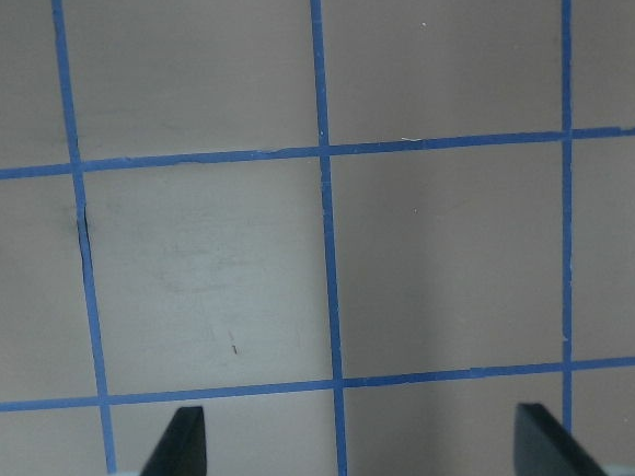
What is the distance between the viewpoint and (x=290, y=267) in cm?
50.6

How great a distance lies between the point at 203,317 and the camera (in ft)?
1.676

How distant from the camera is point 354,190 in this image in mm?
498

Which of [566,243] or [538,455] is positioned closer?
[538,455]

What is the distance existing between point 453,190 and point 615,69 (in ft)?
0.643

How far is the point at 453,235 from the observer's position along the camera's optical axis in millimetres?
506

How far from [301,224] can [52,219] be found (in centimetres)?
24.3

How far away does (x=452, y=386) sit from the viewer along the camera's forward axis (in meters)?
0.527

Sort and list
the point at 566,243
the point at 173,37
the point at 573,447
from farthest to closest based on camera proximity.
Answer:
1. the point at 566,243
2. the point at 173,37
3. the point at 573,447

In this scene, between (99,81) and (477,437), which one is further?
(477,437)

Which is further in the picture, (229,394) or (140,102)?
(229,394)

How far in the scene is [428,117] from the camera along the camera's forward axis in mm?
491

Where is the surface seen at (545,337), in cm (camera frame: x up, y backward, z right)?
(-10.3, -52.3, 23.6)

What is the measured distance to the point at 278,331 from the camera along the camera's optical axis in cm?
51.5

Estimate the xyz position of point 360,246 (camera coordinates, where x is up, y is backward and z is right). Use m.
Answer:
(-0.009, -0.506, 0.043)

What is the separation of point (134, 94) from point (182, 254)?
0.160 m

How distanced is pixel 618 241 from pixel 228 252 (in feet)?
1.291

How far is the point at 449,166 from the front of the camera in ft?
1.633

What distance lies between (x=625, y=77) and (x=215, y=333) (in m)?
0.478

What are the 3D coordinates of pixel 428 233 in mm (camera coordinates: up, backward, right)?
(4, -506, 111)

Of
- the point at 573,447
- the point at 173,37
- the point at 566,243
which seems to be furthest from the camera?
the point at 566,243

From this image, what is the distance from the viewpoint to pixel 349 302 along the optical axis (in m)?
0.513

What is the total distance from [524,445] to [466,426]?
43.0 cm
